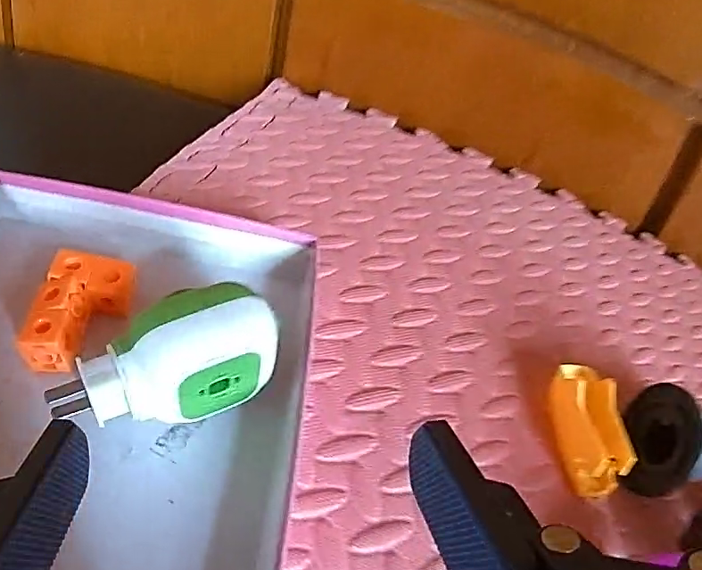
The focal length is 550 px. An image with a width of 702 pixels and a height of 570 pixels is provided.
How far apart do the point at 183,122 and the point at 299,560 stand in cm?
38.7

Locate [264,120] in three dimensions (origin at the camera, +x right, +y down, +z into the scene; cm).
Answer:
(-6.7, -13.2, 42.5)

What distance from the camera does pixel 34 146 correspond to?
382mm

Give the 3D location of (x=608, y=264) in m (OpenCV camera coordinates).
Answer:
(0.208, -0.015, 0.405)

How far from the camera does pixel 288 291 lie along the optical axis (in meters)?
0.286

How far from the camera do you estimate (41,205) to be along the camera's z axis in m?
0.264

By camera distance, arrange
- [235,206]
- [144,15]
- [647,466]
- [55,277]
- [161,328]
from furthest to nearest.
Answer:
[144,15], [235,206], [647,466], [55,277], [161,328]

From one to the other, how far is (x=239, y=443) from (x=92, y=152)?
11.46 inches

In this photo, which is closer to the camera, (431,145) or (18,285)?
(18,285)

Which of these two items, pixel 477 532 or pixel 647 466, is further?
pixel 647 466

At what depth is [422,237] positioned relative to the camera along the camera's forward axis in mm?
363

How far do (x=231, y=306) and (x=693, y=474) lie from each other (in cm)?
24.7

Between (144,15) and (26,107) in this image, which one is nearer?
(26,107)

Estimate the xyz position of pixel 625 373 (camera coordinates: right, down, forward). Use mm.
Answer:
(180, 56, 322)

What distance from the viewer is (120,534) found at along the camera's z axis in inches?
6.92

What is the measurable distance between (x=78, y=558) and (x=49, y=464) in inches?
4.30

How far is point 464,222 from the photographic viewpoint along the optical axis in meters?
0.389

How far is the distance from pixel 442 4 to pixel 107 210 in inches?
12.52

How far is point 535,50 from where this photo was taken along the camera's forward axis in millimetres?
407

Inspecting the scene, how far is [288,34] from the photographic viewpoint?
0.467 meters

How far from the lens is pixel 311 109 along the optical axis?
459mm

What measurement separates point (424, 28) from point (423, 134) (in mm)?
95

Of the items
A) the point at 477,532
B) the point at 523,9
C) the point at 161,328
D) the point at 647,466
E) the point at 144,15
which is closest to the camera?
the point at 477,532
